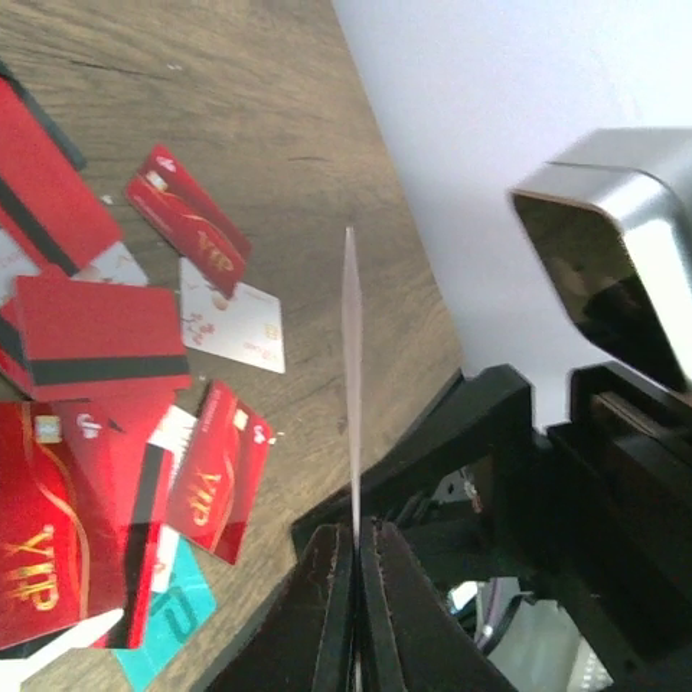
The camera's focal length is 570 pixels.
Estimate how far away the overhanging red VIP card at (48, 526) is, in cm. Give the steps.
True span ≈ 8.5 cm
Edges: (42, 404), (54, 630)
Apparent span = √((54 - 42)² + (630 - 404)²) = 226 px
Distance = focal length · true span / apparent span = 570 · 8.5 / 226 = 21.4 cm
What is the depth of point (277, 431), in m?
0.349
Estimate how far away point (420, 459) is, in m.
0.149
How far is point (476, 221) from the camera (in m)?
0.689
